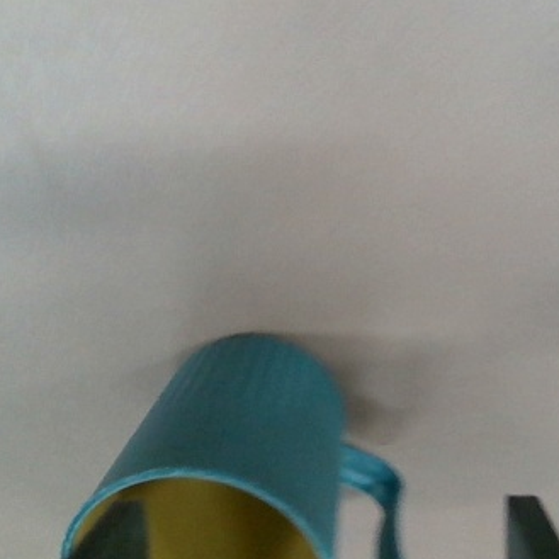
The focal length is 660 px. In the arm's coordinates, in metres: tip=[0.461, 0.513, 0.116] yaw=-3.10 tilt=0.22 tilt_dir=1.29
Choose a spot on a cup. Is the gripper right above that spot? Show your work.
Cup: pixel (237, 463)
Spot straight below the gripper: (361, 332)
Offset right in the image ~ -0.028 m
Offset up in the image ~ 0.001 m
Image right, in the arm's axes = (cos(yaw), sin(yaw)) = (cos(-3.10), sin(-3.10)) = (-0.999, -0.042)
Image up, in the arm's axes = (-sin(yaw), cos(yaw)) = (0.042, -0.999)
Move = offset right * image right + offset up * image up = -0.028 * (-0.999, -0.042) + 0.001 * (0.042, -0.999) = (0.028, 0.000) m
New position = tip + move = (0.461, 0.513) + (0.028, 0.000) = (0.489, 0.513) m
Length of the move = sqrt(0.028**2 + 0.000**2) = 0.028 m
Lined up (within 0.02 m)? 0.028 >= 0.02, so no
